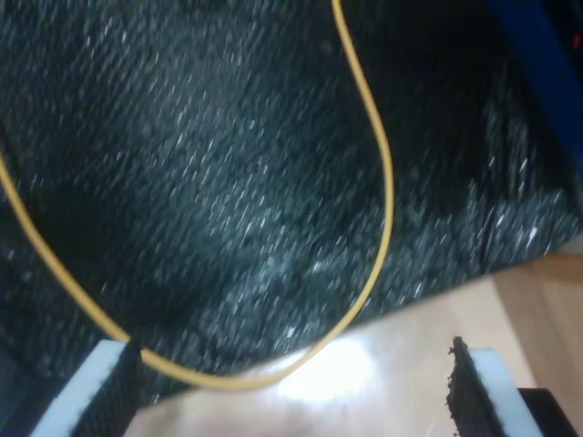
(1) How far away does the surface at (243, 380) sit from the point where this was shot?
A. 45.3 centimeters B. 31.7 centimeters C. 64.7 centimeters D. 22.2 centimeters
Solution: A.
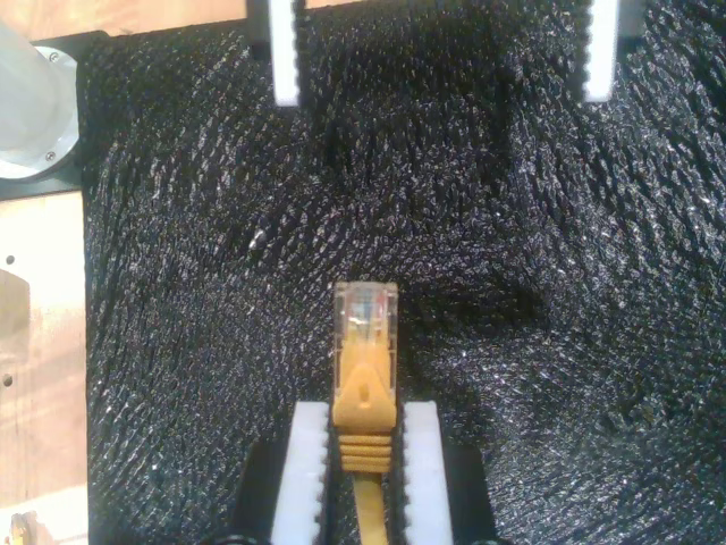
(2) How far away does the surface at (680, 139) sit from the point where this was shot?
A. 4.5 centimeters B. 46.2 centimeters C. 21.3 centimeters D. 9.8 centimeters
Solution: B.
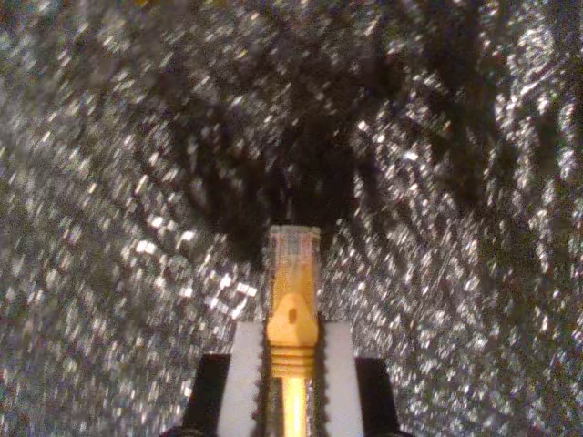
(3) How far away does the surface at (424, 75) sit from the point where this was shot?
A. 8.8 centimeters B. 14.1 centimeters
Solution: B.
